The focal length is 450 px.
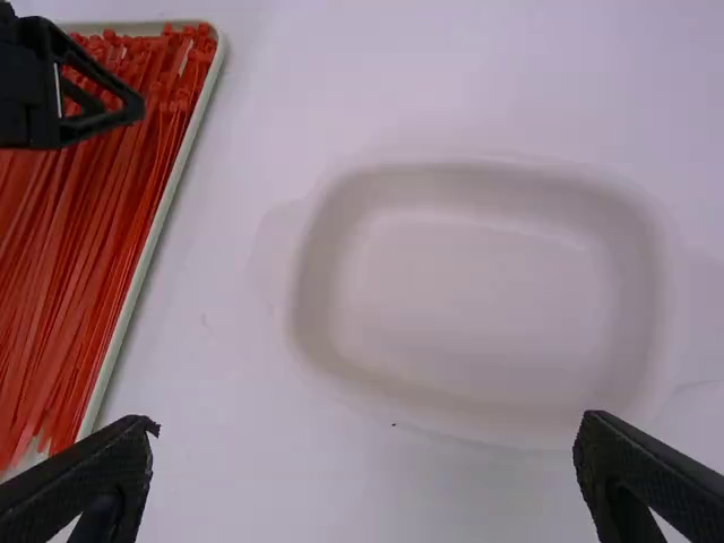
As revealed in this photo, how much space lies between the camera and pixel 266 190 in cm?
31.7

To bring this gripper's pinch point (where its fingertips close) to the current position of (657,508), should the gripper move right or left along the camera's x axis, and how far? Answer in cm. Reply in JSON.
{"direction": "right", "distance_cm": 4.6}

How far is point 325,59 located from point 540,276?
0.754ft

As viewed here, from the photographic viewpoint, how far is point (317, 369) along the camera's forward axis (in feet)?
0.750

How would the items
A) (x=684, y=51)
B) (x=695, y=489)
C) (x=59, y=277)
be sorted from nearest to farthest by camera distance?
1. (x=695, y=489)
2. (x=684, y=51)
3. (x=59, y=277)

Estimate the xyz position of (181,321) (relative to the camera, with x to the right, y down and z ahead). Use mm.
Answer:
(-124, 31, 301)

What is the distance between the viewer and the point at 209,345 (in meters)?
0.290

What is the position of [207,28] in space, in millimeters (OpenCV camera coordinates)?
(-128, -204, 361)

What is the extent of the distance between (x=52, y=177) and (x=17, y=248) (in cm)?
6.2

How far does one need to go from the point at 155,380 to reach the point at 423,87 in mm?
272

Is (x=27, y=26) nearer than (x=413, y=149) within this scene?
Yes

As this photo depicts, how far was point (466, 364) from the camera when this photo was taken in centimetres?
24.7

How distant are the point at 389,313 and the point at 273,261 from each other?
7.5 cm

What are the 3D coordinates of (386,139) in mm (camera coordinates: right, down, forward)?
(16, -95, 307)

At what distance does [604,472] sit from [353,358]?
7.28 inches

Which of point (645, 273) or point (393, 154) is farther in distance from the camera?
point (393, 154)

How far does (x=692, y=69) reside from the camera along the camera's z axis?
0.893 feet

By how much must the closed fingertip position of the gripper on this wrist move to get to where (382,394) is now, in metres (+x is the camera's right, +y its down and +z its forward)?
(0.009, 0.026, 0.136)

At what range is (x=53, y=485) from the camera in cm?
6.7

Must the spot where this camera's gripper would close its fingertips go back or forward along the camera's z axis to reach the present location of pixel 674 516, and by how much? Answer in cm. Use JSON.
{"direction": "back", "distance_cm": 2.9}

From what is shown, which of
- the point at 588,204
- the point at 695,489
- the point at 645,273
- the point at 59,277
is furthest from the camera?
the point at 59,277

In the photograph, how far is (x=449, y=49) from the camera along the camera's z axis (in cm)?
31.7

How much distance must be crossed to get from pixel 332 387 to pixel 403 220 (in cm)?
11.6

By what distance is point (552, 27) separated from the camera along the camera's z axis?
0.304 metres

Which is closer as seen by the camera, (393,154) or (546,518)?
(546,518)

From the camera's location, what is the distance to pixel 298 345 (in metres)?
0.235

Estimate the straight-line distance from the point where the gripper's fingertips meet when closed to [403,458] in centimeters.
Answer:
16.3
